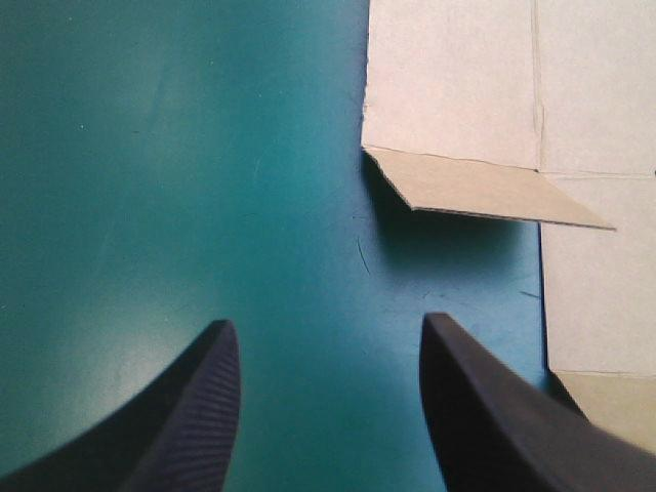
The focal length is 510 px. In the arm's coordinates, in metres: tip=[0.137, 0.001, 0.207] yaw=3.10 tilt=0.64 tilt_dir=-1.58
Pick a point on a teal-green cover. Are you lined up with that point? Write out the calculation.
Teal-green cover: pixel (185, 155)
Where the gripper would land if lowered straight down: (335, 358)
Gap right in the picture ≈ -0.085 m
Gap up in the picture ≈ 0.117 m
Picture right, in the arm's axes = (cos(yaw), sin(yaw)) = (cos(3.10), sin(3.10)) = (-0.999, 0.042)
Picture up, in the arm's axes = (-sin(yaw), cos(yaw)) = (-0.042, -0.999)
Move = gap right · picture right + gap up · picture up = -0.085 · (-0.999, 0.042) + 0.117 · (-0.042, -0.999) = (0.080, -0.120) m
New position = tip + move = (0.137, 0.001) + (0.080, -0.120) = (0.217, -0.119) m
Distance to move = √(0.080² + (-0.120)²) = 0.144 m
Lined up (within 0.02 m)? 0.144 ≥ 0.02, so no
